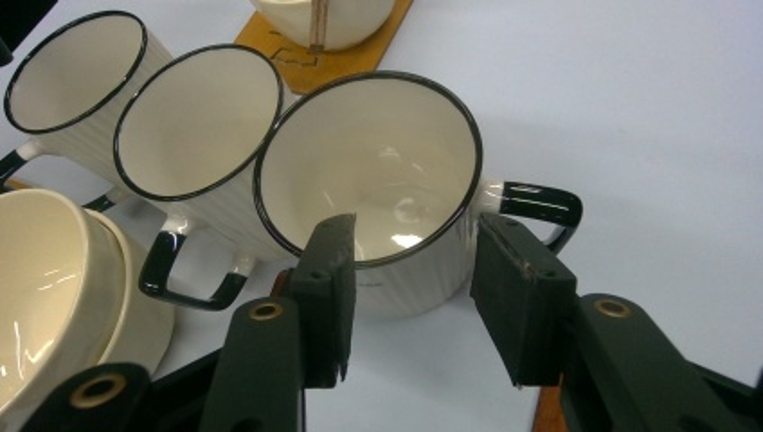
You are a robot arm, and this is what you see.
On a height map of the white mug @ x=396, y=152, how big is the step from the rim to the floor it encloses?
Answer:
Approx. 8.9 cm.
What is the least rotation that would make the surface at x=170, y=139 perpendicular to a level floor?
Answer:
Approx. 4°.
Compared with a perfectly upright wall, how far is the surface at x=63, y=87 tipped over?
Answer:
Approx. 1°.
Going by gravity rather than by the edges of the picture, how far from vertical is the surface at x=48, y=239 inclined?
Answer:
Approx. 27°.
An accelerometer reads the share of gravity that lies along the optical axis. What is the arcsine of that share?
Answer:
Approx. 63°.
